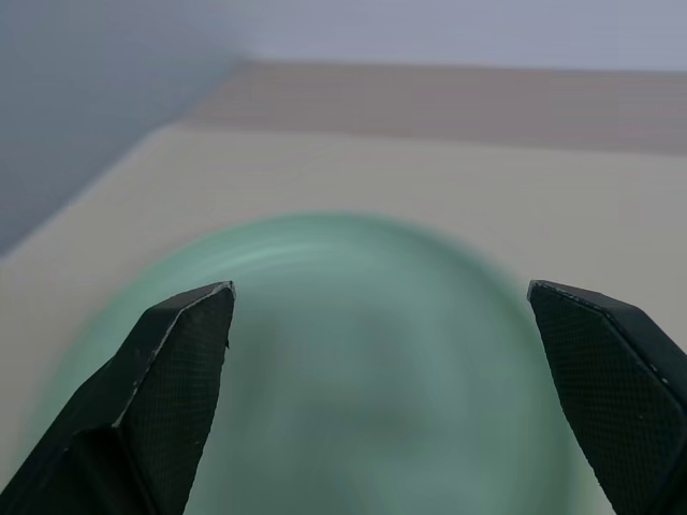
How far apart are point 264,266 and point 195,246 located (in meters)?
0.04

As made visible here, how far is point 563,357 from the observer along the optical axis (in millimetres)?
88

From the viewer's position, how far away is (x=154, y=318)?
7.3cm

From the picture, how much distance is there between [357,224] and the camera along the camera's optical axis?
0.771 ft

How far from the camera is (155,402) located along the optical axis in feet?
0.21

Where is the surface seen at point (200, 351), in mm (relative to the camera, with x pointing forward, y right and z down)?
(81, -28, 18)

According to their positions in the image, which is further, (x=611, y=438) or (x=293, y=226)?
(x=293, y=226)

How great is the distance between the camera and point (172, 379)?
0.225 ft

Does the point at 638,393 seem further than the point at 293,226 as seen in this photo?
No

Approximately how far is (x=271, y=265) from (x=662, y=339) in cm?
18.1

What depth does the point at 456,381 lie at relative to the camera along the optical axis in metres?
0.17

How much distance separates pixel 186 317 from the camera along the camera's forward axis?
0.08m

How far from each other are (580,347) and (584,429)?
1.6cm

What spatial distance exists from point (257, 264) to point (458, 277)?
10.4 cm

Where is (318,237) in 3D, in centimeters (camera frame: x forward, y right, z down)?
(23.3, -1.4, -1.2)

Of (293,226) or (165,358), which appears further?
(293,226)

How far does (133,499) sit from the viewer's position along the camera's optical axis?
0.201 ft

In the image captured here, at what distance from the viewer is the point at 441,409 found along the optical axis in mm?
157

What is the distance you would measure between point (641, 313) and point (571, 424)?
27mm

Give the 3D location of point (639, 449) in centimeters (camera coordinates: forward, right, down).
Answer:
(6.5, 4.6, 3.0)
